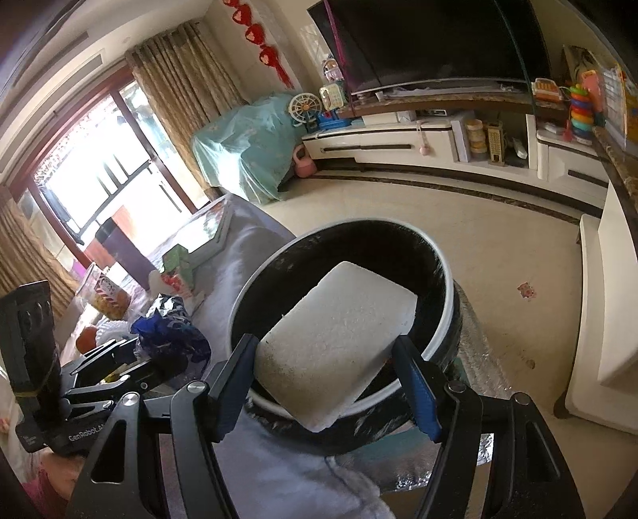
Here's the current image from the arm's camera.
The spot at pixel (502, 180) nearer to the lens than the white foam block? No.
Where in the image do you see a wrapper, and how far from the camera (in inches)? (171, 339), 6.5 inches
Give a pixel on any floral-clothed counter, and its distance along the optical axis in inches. No floral-clothed counter in view.
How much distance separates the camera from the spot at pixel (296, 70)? 54.2 inches.
